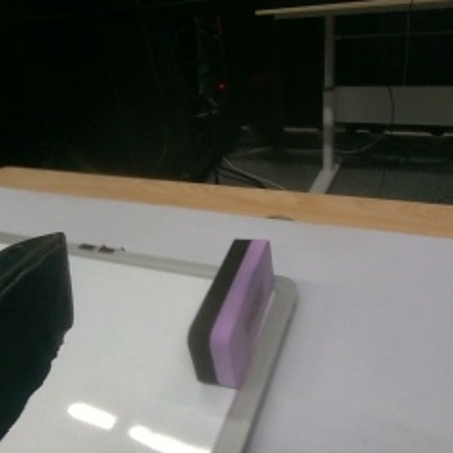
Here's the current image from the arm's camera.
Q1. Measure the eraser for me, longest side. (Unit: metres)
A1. 0.107 m

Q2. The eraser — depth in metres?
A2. 0.253 m

